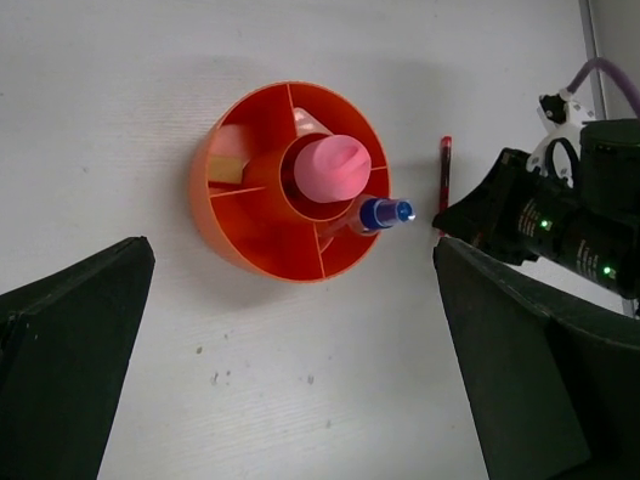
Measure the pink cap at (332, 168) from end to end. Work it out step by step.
Physical size ≈ 4.9 cm
Edges: (294, 168), (371, 168)
Apparent size = 371 − 294 = 77 px
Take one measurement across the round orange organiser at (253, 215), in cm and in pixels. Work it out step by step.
Physical size ≈ 15.4 cm
Edges: (262, 273), (319, 86)
Apparent size = √((319 − 262)² + (273 − 86)²) = 195 px
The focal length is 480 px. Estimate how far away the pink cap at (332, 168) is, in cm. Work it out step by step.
Depth = focal length × physical size ÷ apparent size = 480 × 4.9 ÷ 77 = 30.5 cm
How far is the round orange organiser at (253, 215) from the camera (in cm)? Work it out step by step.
Depth = focal length × physical size ÷ apparent size = 480 × 15.4 ÷ 195 = 37.9 cm
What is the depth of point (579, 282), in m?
0.604
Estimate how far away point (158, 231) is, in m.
0.392
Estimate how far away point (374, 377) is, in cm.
46.4
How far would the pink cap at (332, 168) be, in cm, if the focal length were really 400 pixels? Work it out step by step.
Depth = focal length × physical size ÷ apparent size = 400 × 4.9 ÷ 77 = 25.5 cm
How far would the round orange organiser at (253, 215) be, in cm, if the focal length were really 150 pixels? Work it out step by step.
Depth = focal length × physical size ÷ apparent size = 150 × 15.4 ÷ 195 = 11.8 cm
